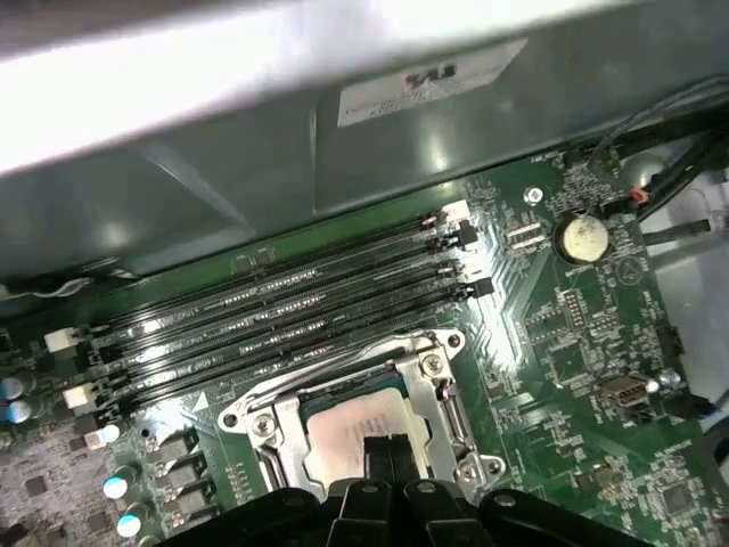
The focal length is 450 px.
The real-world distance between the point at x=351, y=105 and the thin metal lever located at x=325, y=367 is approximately 12.2 centimetres.
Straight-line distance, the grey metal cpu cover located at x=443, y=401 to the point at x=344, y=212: 8.4 centimetres.
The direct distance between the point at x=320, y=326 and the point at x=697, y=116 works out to 20.6 centimetres.
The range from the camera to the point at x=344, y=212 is 17.8 centimetres.
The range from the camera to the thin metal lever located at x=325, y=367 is 17.8 centimetres.
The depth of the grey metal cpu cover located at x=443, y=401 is 17.9 centimetres.
